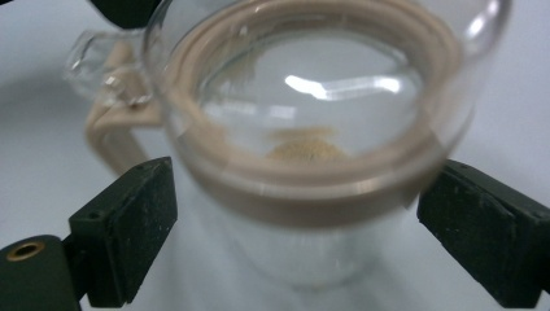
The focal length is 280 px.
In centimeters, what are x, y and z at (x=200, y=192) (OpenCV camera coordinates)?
(-4.3, 2.1, 16.2)

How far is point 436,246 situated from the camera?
13.0 centimetres

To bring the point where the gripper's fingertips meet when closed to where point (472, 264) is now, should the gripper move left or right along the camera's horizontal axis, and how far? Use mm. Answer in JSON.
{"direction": "right", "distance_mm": 43}

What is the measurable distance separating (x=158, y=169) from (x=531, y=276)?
0.317ft

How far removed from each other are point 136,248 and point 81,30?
0.310m

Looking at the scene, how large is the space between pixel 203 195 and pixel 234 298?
5.9cm

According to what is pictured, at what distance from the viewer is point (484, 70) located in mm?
190

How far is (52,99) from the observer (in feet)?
0.758

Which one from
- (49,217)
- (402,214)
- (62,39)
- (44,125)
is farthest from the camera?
(62,39)

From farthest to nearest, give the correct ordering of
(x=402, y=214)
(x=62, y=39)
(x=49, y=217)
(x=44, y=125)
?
(x=62, y=39) → (x=44, y=125) → (x=49, y=217) → (x=402, y=214)

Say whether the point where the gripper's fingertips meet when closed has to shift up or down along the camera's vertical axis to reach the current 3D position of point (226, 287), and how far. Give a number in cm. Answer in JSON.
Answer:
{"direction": "down", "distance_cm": 5.5}

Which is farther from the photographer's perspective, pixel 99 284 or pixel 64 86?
pixel 64 86

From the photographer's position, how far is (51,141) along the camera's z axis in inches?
7.99

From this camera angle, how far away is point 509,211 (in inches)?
2.49

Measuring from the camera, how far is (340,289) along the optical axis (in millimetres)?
124

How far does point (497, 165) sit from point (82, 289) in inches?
7.26

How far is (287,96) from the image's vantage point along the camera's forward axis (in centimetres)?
20.3

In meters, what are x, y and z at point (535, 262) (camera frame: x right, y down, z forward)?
(0.056, 0.023, 0.060)

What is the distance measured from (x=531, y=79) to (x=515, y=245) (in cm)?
17.6

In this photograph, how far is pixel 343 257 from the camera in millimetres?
132

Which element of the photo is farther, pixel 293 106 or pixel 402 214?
pixel 293 106

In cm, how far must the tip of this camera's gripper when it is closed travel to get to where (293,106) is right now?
9.3

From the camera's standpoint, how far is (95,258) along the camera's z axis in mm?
64

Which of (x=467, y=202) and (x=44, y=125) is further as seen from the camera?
(x=44, y=125)

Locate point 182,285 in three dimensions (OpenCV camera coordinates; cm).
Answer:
(-4.4, 6.2, 13.4)

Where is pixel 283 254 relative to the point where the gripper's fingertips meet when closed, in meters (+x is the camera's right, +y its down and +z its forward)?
(-0.004, 0.042, 0.024)
